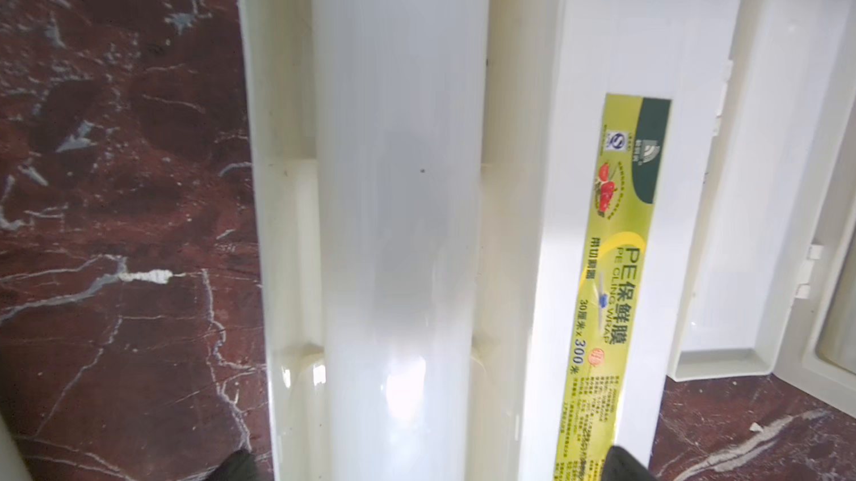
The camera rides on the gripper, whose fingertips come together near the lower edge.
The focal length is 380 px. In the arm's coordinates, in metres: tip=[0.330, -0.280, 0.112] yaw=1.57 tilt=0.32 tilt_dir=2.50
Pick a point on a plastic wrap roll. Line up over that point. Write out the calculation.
Plastic wrap roll: pixel (402, 203)
Where the gripper would land: (407, 386)
Error right in the picture ≈ -0.001 m
Error up in the picture ≈ 0.058 m
Picture right, in the arm's axes = (cos(yaw), sin(yaw)) = (cos(1.57), sin(1.57)) = (0.001, 1.000)
Picture up, in the arm's axes = (-sin(yaw), cos(yaw)) = (-1.000, 0.001)
Move = error right * picture right + error up * picture up = -0.001 * (0.001, 1.000) + 0.058 * (-1.000, 0.001) = (-0.058, -0.001) m
New position = tip + move = (0.330, -0.280) + (-0.058, -0.001) = (0.272, -0.281) m
Length of the move = sqrt((-0.058)^2 + (-0.001)^2) = 0.058 m
Lined up before moving (within 0.02 m)? 0.058 >= 0.02, so no
